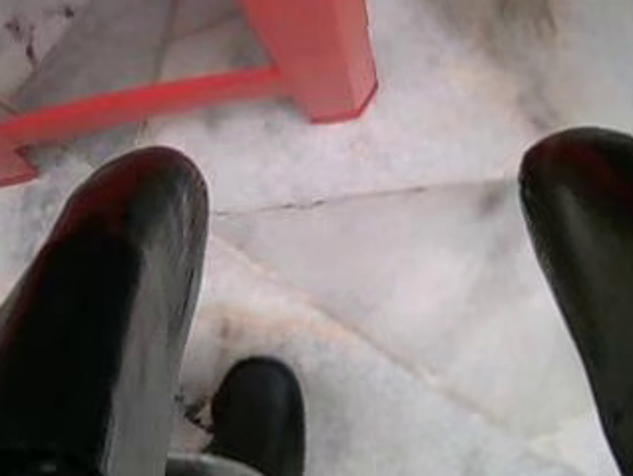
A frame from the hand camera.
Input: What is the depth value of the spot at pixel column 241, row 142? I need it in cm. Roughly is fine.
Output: Roughly 65 cm
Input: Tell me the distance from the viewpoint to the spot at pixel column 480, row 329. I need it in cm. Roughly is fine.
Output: Roughly 65 cm
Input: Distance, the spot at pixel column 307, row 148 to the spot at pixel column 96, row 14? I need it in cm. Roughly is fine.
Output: Roughly 21 cm
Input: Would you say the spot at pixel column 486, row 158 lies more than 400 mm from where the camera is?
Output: Yes
